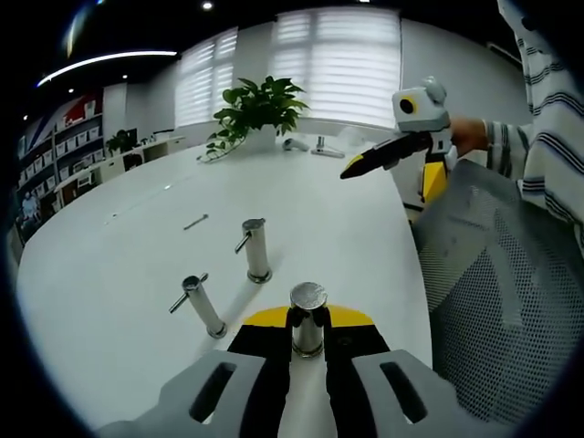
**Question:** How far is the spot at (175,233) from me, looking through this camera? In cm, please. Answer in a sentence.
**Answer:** From the lens, the spot at (175,233) is about 25.1 cm away.

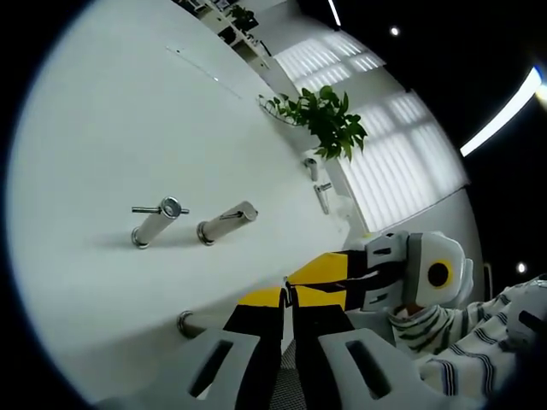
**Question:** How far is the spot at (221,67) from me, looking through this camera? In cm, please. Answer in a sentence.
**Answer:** From the lens, the spot at (221,67) is about 42.1 cm away.

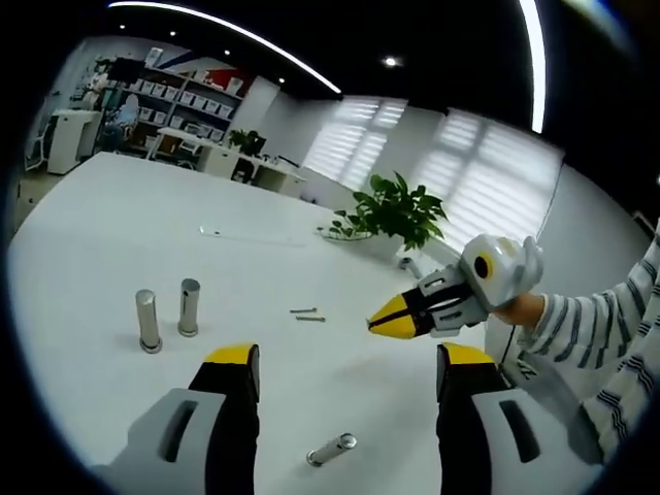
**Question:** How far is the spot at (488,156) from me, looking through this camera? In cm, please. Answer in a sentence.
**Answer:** From the lens, the spot at (488,156) is about 205.8 cm away.

